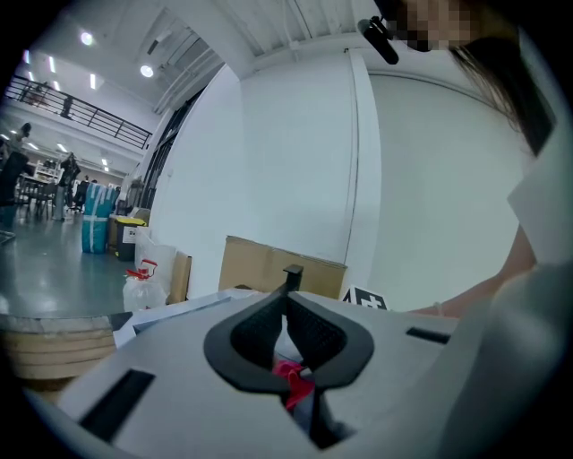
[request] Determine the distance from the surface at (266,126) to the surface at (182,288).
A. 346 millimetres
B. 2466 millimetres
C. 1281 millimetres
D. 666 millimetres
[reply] C. 1281 millimetres
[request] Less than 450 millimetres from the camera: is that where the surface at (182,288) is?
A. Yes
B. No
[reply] B. No
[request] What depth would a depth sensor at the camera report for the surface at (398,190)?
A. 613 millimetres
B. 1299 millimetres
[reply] A. 613 millimetres
